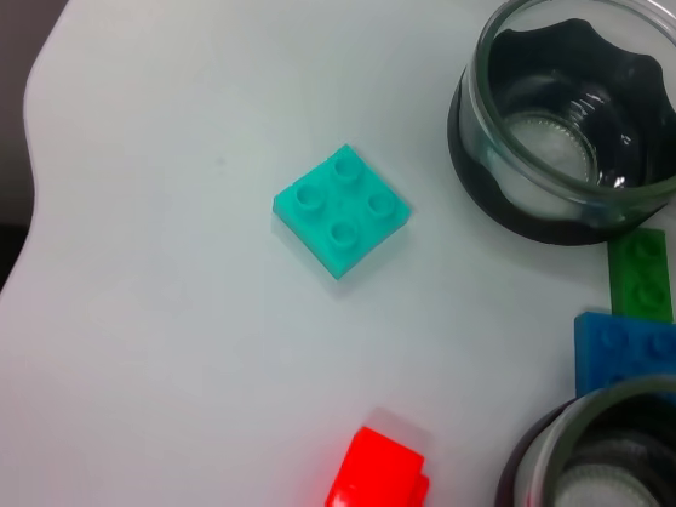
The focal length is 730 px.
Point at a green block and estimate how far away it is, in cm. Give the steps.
Location: (640, 285)
Opposite edges: (609, 279), (668, 274)
Size in the image = sqrt((668 - 609)^2 + (279 - 274)^2) = 59 px
Physical size ≈ 1.8 cm
Depth = focal length * physical size / size in the image = 730 * 1.8 / 59 = 22.3 cm
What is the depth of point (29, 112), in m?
0.233
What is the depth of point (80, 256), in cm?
21.6
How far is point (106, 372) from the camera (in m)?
0.204
